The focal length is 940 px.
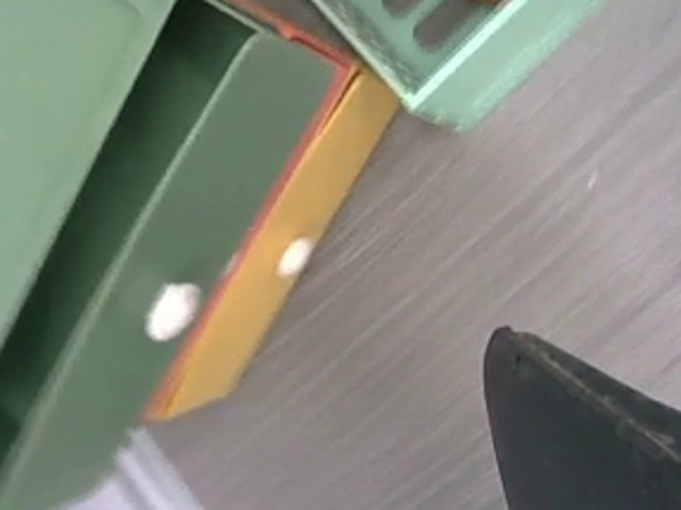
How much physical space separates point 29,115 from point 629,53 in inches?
10.69

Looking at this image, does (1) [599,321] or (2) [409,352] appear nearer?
(1) [599,321]

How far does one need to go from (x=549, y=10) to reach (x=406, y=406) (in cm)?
19.7

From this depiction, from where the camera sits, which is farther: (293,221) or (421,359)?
(421,359)

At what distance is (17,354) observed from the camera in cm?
28.9

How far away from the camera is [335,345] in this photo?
476 millimetres

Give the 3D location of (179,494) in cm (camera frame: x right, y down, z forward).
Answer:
(-9.0, 13.3, 51.2)

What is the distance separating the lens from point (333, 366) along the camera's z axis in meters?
0.476

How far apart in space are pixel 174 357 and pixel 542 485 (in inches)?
8.83

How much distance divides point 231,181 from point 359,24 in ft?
0.589

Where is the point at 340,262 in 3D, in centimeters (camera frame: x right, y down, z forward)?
(-0.1, 0.3, 47.3)

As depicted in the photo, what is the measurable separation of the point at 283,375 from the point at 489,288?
11.7cm

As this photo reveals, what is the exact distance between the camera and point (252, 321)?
1.497 feet

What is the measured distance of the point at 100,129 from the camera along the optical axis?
0.262 metres

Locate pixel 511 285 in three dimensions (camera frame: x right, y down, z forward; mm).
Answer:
(78, 14, 444)

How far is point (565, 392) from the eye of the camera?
117mm

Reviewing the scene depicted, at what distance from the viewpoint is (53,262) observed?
11.11 inches

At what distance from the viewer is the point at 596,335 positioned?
43.2 centimetres

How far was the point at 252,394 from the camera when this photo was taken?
19.39 inches

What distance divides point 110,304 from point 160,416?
0.564 ft
